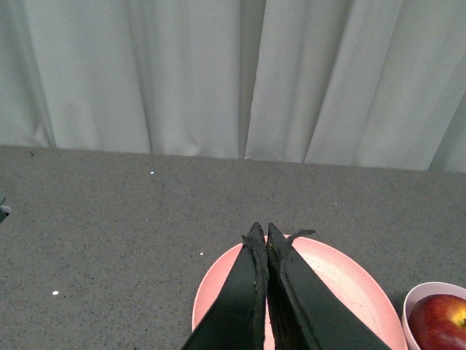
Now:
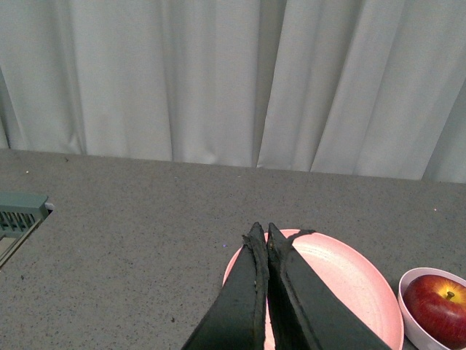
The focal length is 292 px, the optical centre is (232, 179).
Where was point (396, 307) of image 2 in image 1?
[399, 331]
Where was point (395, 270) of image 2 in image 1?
[398, 281]
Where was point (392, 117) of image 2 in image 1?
[396, 100]
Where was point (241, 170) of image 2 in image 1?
[226, 163]
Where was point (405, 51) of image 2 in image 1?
[414, 21]
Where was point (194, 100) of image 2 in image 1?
[170, 85]
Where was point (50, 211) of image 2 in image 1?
[7, 214]
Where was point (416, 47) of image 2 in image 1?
[427, 16]
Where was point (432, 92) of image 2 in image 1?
[444, 71]
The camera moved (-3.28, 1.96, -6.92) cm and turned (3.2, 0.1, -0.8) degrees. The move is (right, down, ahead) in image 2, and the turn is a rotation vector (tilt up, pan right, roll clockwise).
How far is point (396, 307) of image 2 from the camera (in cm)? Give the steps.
Same point in image 1: (399, 331)
Lens distortion: small
Without the rotation = (399, 331) rotated by (-3.2, -0.1, 0.8) degrees = (401, 355)
Parallax in y = 355 - 307 = 48 px
Pixels from centre = 355 - 179 = 176 px
Depth = (focal length × move down - pixels from centre × move ahead) / parallax = (292 × 1.96 - 176 × (-6.92)) / 48 = (572.32 - (-1217.92)) / 48 = 1790.24 / 48 = 37.3 cm
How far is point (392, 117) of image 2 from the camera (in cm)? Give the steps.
Same point in image 1: (396, 100)
Lens distortion: small
Without the rotation = (396, 100) rotated by (-3.2, -0.1, 0.8) degrees = (394, 120)
Parallax in y = 120 - 117 = 3 px, too small to triangulate
Depth ≈ 60.8 cm
